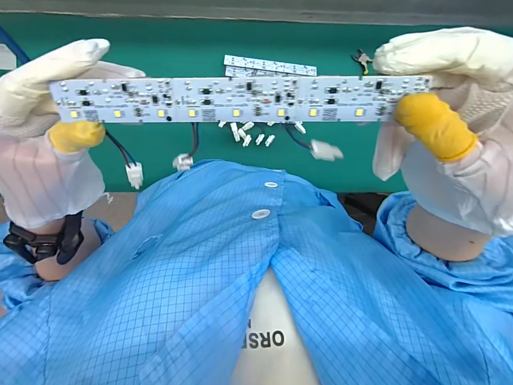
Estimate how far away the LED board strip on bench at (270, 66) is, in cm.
57.4
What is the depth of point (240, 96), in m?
0.14
